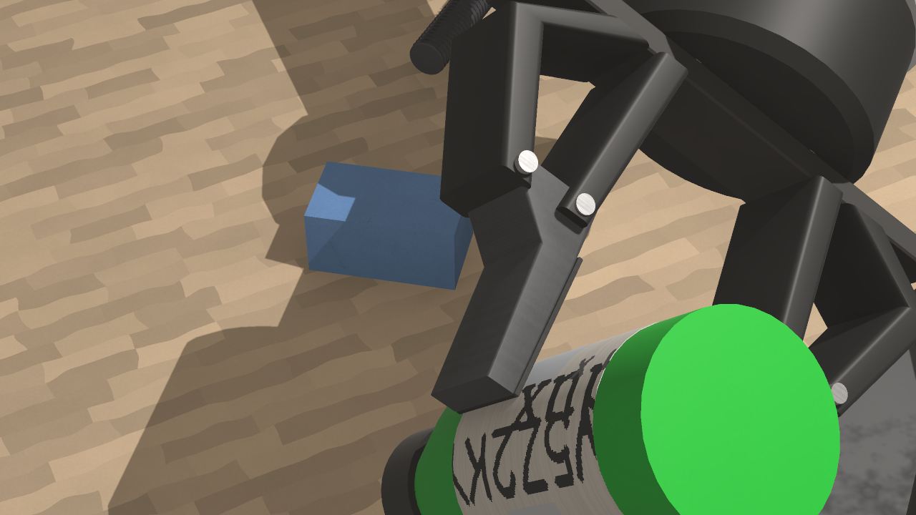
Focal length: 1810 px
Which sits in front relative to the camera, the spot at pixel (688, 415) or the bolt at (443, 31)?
the spot at pixel (688, 415)

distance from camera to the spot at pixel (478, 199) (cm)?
37.3 centimetres

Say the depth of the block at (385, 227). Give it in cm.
64.7 centimetres

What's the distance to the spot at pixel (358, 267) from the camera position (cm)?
66.3 centimetres

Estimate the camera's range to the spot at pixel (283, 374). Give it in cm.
63.0 centimetres

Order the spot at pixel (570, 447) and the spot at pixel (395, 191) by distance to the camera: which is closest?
the spot at pixel (570, 447)

